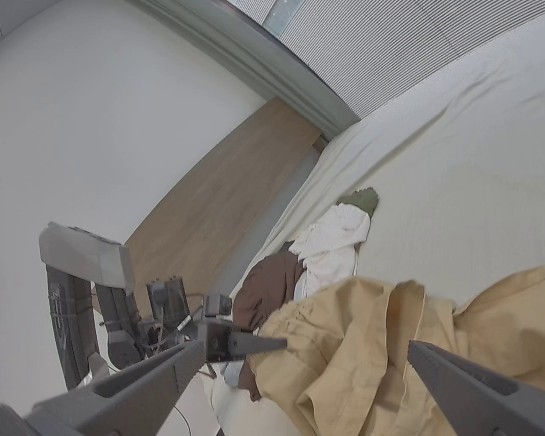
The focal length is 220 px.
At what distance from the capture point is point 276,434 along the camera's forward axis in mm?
250

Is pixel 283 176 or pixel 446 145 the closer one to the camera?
pixel 446 145

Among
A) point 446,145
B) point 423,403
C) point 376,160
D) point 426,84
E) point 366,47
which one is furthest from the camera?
point 366,47

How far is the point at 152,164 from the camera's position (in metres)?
1.011

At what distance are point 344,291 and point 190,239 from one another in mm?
785

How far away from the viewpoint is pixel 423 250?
0.891 ft

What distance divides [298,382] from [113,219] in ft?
3.296

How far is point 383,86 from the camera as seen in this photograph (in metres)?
1.034

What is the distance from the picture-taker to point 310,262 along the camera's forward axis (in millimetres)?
457

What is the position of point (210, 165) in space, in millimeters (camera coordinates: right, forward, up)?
(-304, 1065, 253)

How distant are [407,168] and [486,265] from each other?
1.064 feet

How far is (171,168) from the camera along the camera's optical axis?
3.431 ft

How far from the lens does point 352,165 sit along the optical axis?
2.458ft

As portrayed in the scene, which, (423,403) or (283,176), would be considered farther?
(283,176)

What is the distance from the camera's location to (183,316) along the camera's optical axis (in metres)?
0.282

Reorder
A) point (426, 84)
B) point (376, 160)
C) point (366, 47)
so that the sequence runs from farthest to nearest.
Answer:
point (366, 47), point (426, 84), point (376, 160)

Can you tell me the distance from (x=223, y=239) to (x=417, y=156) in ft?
2.666

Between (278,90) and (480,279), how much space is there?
1.415 m

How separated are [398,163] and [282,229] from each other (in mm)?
542

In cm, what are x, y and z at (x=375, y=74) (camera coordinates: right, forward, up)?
(53.8, 101.6, 80.6)

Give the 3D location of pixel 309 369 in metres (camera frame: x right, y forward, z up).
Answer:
(0.037, 0.211, -0.168)

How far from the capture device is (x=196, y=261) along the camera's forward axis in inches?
36.13
